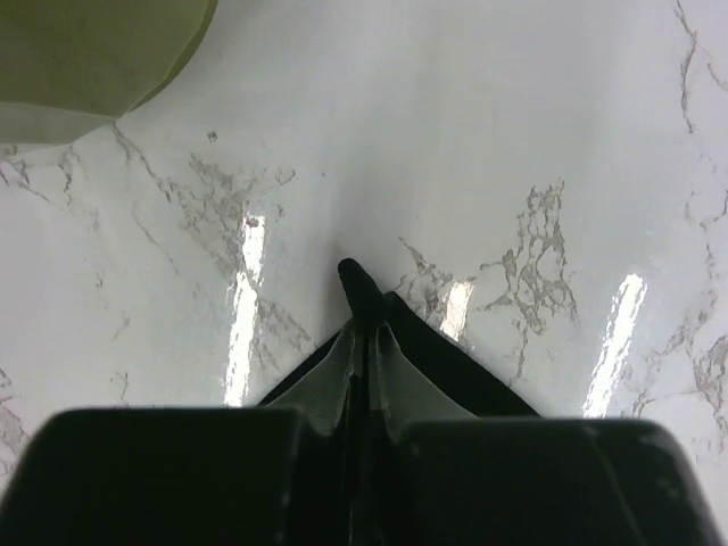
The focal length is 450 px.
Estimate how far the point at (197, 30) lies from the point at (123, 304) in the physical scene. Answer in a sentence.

The direct distance between the point at (123, 304) and the point at (197, 30) works out to 0.091 meters.

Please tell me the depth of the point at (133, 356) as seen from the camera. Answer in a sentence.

The point at (133, 356) sits 0.154 meters from the camera.

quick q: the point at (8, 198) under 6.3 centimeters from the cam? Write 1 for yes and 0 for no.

0

